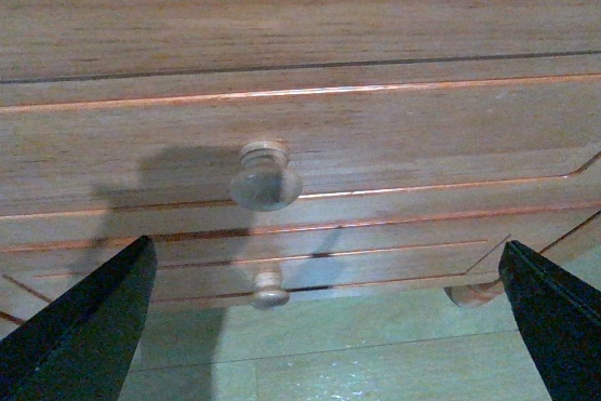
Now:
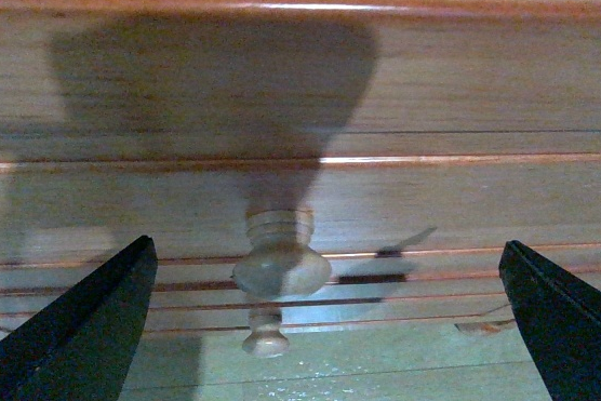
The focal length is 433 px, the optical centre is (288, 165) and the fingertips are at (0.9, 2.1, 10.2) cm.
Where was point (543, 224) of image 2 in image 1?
[470, 153]
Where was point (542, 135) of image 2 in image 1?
[435, 64]
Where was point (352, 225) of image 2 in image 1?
[320, 156]
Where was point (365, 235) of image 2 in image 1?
[333, 168]
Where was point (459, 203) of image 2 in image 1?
[397, 131]
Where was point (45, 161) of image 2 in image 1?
[94, 101]
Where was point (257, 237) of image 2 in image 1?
[246, 161]
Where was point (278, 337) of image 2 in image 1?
[278, 290]
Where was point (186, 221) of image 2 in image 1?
[195, 156]
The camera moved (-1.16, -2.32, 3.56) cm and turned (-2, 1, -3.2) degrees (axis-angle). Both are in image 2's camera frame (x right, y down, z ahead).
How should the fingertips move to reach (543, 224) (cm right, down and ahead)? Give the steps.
Same point in image 1: (470, 153)
Lens distortion: small
With the camera's turn undone = (470, 153) rotated by (2, -1, 3.2) degrees = (462, 148)
Disparity in x = 462 − 543 = -81 px
Pixels from centre = 462 − 288 = 174 px
Depth = (focal length × move right − pixels from centre × move ahead) / disparity = (433 × (-1.16) − 174 × 3.56) / (-81) = (-502.28 − 619.44) / (-81) = -1121.72 / (-81) = 13.8 cm
Right of the camera = (x − centre x) × depth / focal length = (543 − 288) × 13.8 / 433 = 8.1 cm
Down from the camera = (y − centre y) × depth / focal length = (224 − 165) × 13.8 / 433 = 1.9 cm
Offset = (right, down, depth) − fingertips = (8.1, 1.9, 13.8) − (0.9, 2.1, 10.2) = (7.2, -0.2, 3.6) cm
Between the fingers? no
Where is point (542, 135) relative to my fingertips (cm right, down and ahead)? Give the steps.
Same point in image 1: (435, 64)
Lens distortion: small
With the camera's turn undone = (435, 64) rotated by (2, -1, 3.2) degrees = (434, 57)
Disparity in x = 434 − 542 = -108 px
Pixels from centre = 434 − 288 = 146 px
Depth = (focal length × move right − pixels from centre × move ahead) / disparity = (433 × (-1.16) − 146 × 3.56) / (-108) = (-502.28 − 519.76) / (-108) = -1022.04 / (-108) = 9.5 cm
Right of the camera = (x − centre x) × depth / focal length = (542 − 288) × 9.5 / 433 = 5.6 cm
Down from the camera = (y − centre y) × depth / focal length = (135 − 165) × 9.5 / 433 = -0.7 cm
Offset = (right, down, depth) − fingertips = (5.6, -0.7, 9.5) − (0.9, 2.1, 10.2) = (4.7, -2.8, -0.7) cm
Between the fingers? no
